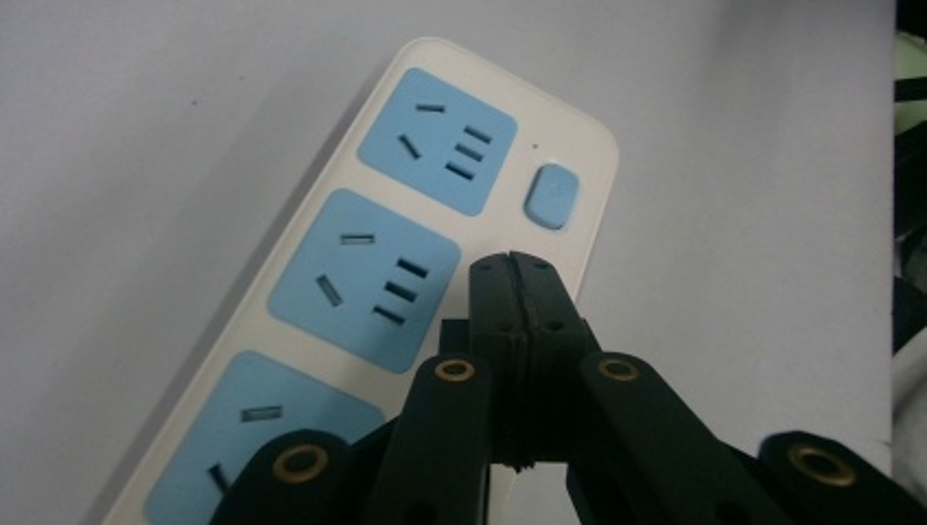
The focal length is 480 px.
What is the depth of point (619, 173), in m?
0.173
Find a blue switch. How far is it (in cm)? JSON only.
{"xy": [552, 195], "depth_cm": 12.7}
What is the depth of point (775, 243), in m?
0.180
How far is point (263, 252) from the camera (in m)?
0.135
